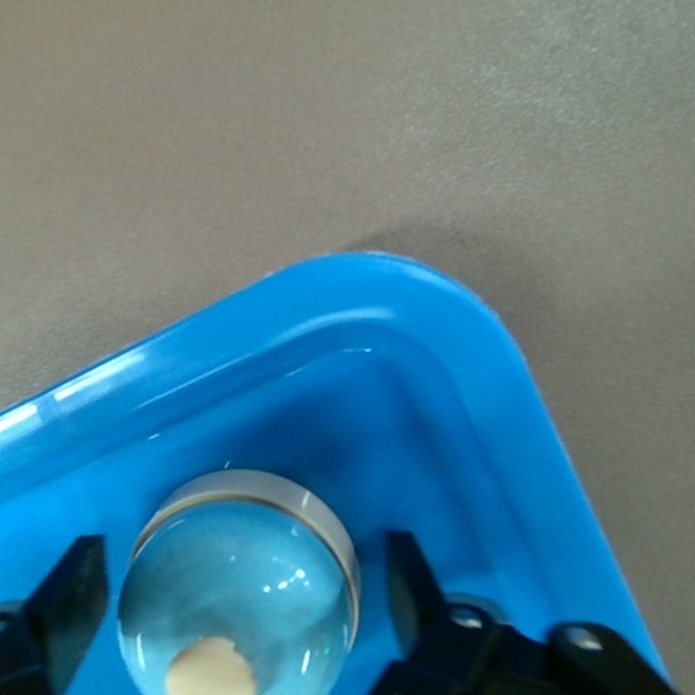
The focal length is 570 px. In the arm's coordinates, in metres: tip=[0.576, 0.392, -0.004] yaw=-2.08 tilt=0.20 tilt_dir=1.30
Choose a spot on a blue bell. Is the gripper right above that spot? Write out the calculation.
Blue bell: pixel (239, 586)
Spot straight below the gripper: (245, 551)
Error right in the image ≈ 0.008 m
Error up in the image ≈ 0.014 m (measured in the arm's xy plane; from this camera angle, the point appears below the landing spot)
Image right, in the arm's axes = (cos(yaw), sin(yaw)) = (cos(-2.08), sin(-2.08)) = (-0.487, -0.873)
Image up, in the arm's axes = (-sin(yaw), cos(yaw)) = (0.873, -0.487)
Move = error right · image right + error up · image up = 0.008 · (-0.487, -0.873) + 0.014 · (0.873, -0.487) = (0.008, -0.014) m
Goal = tip + move = (0.576, 0.392) + (0.008, -0.014) = (0.584, 0.378) m
Distance to move = √(0.008² + (-0.014)²) = 0.016 m
Lined up (within 0.02 m)? 0.016 < 0.02, so yes
